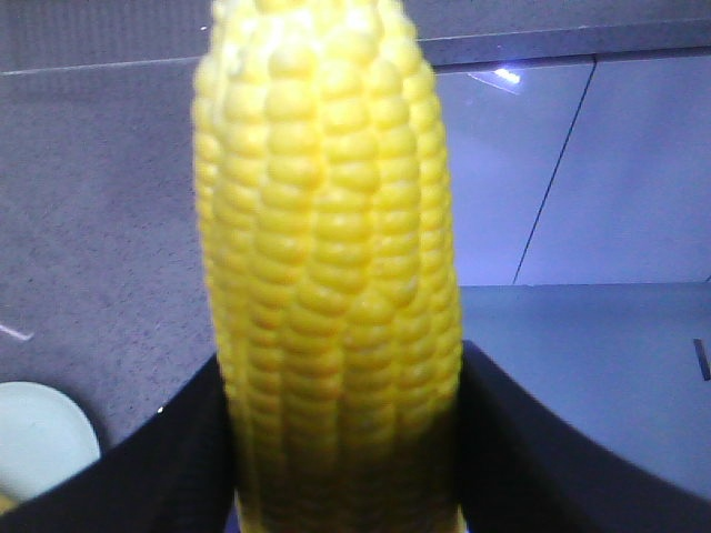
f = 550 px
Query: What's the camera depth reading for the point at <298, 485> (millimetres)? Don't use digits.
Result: Ninety-six millimetres
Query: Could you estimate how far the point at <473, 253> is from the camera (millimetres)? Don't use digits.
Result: One thousand one hundred eighteen millimetres
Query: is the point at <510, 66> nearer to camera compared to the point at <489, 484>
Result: No
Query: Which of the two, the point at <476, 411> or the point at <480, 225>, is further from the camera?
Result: The point at <480, 225>
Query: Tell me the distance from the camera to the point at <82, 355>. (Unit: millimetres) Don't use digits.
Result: Four hundred ninety-four millimetres
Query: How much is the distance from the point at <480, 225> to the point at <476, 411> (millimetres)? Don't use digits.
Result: Nine hundred fifty-six millimetres
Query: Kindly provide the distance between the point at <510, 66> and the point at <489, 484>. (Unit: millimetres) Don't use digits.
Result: Six hundred seventy-four millimetres
